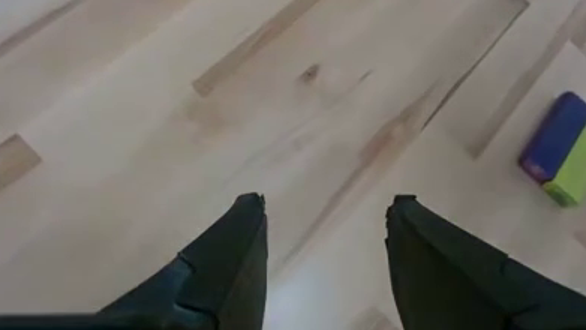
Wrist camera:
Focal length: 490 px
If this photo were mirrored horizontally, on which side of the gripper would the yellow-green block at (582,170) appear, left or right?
left
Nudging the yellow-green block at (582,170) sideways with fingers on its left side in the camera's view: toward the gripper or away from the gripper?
away from the gripper
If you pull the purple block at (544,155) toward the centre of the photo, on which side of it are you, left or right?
left
